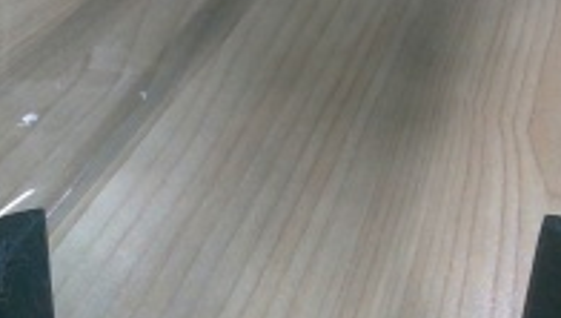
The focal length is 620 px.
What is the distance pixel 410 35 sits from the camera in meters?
0.201

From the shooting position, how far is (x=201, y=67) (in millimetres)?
179

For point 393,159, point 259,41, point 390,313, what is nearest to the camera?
point 390,313

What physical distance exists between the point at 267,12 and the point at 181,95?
0.155 feet

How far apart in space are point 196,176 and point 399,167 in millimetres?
52

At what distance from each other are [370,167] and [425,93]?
35 mm

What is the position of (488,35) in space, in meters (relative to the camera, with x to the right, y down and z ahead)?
(0.065, -0.038, 0.206)

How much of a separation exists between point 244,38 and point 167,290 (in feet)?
0.293

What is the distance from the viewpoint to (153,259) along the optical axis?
13.3 cm

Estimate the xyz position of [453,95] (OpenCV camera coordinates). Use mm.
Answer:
(49, -17, 184)

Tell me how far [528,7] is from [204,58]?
11.3 cm

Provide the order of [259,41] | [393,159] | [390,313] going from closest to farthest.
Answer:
[390,313] < [393,159] < [259,41]

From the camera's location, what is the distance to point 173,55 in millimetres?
180

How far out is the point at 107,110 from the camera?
162 mm

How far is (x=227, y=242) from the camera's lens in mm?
139

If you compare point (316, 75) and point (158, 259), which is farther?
point (316, 75)

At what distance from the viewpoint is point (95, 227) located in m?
0.137

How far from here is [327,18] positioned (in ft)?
0.661

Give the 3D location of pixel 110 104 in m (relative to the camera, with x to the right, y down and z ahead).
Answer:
(-0.045, -0.014, 0.164)

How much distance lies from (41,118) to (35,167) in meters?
0.017

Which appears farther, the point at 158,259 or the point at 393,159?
the point at 393,159

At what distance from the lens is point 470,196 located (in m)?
0.158

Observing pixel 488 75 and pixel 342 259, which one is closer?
pixel 342 259
